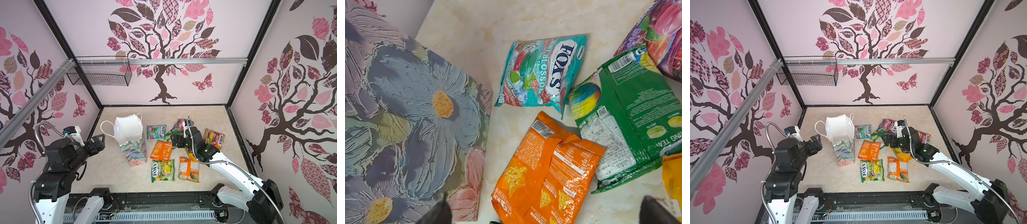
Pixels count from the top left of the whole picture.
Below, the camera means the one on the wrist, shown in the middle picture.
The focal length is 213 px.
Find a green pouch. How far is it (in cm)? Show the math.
Location: (628, 118)
Opposite edges: (603, 64), (656, 168)
Span in pixels = sqrt((656 - 603)**2 + (168 - 64)**2) = 117 px
True span ~ 14.1 cm
Distance from the camera = focal length * true span / span in pixels = 213 * 14.1 / 117 = 25.7 cm
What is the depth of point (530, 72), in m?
0.338
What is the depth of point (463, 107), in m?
0.333
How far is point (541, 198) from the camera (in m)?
0.279
